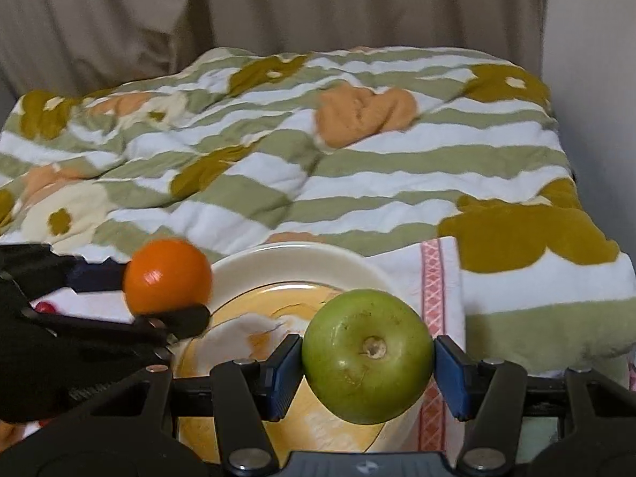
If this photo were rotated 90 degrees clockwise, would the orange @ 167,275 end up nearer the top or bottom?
Top
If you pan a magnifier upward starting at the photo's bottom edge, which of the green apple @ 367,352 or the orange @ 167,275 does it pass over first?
The green apple
